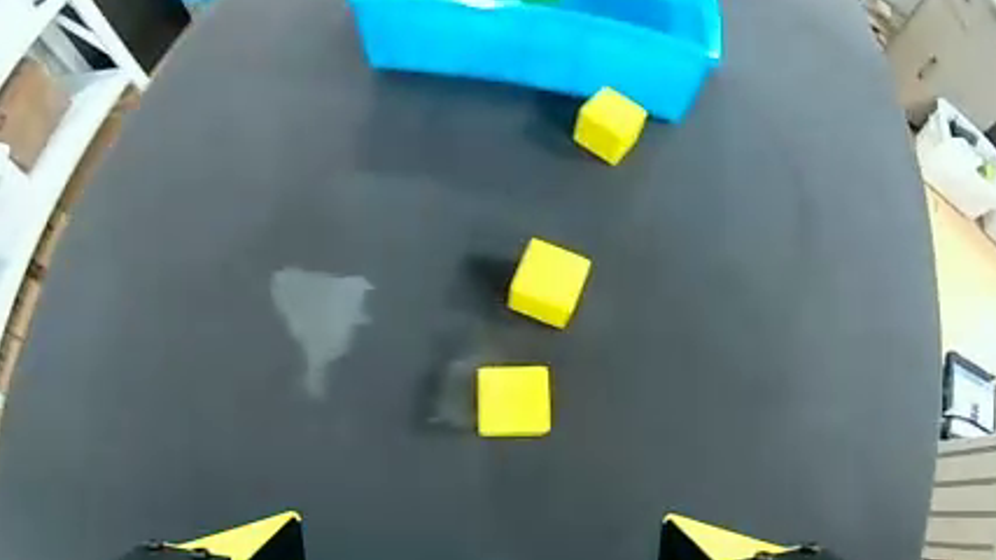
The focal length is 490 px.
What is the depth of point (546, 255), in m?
0.234
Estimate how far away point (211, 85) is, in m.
0.308
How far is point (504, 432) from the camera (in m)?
0.213
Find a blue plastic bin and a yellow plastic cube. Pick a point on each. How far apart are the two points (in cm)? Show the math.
Blue plastic bin: pixel (553, 47), depth ≈ 25.3 cm
Yellow plastic cube: pixel (546, 281), depth ≈ 23.1 cm
Difference in the image plane ≈ 14.7 cm
Depth difference = 25.3 - 23.1 = 2.2 cm
Total distance = sqrt(difference in the image plane^2 + depth difference^2) = sqrt(14.7^2 + 2.2^2) = 14.9 cm
